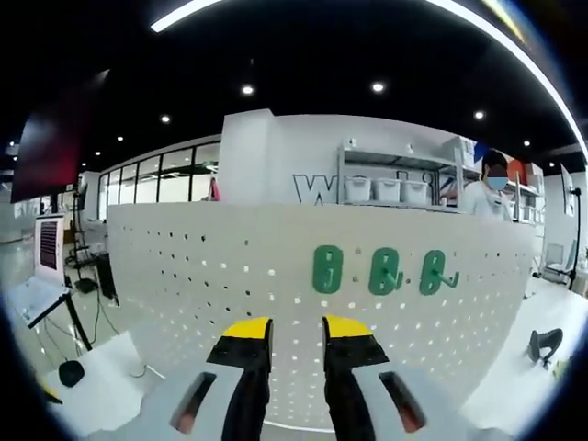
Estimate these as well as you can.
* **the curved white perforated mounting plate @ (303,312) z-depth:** 0.2 m
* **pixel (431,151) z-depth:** 2.3 m
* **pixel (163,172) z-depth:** 3.5 m
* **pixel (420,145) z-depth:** 2.3 m
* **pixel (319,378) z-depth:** 0.2 m
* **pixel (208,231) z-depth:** 0.2 m
